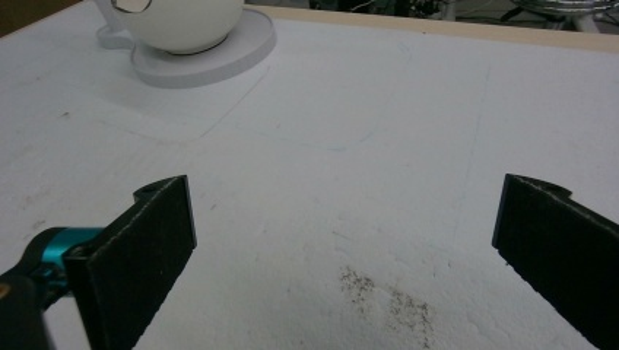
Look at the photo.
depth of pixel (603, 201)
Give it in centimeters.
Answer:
Approx. 18.5 centimeters.
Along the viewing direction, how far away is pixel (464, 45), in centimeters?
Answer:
Approx. 31.5 centimeters.
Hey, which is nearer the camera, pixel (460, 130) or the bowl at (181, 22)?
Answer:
Pixel (460, 130).
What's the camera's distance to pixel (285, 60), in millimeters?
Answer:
Approx. 337 millimeters.
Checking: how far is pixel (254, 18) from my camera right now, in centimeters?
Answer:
Approx. 38.9 centimeters.
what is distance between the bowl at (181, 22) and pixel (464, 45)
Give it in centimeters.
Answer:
Approx. 27.6 centimeters.
